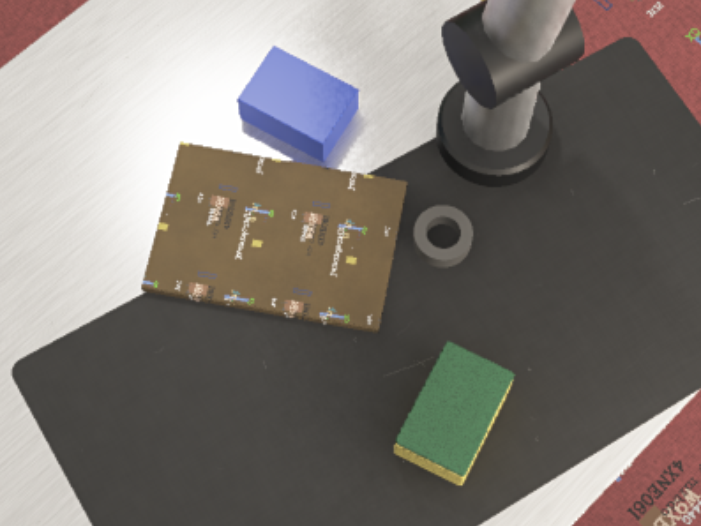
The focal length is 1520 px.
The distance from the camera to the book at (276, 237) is 1.39 m.
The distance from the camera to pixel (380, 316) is 1.37 m.
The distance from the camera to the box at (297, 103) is 1.41 m.
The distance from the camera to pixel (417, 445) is 1.29 m.
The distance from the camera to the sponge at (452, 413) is 1.30 m.
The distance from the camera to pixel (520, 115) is 1.34 m.
